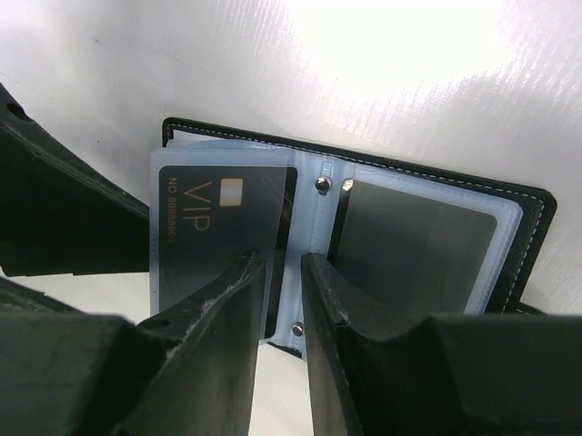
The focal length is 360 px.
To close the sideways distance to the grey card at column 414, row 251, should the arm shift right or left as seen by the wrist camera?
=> Right.
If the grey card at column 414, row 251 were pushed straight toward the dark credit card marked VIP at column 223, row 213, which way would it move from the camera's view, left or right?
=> Left.
